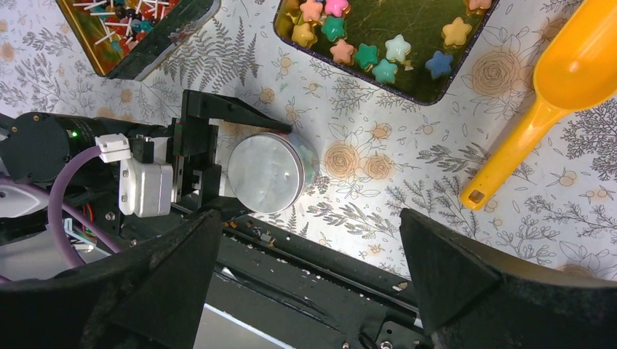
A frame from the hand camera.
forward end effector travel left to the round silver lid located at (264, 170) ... 0.13m.
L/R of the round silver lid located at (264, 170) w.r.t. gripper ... Left.
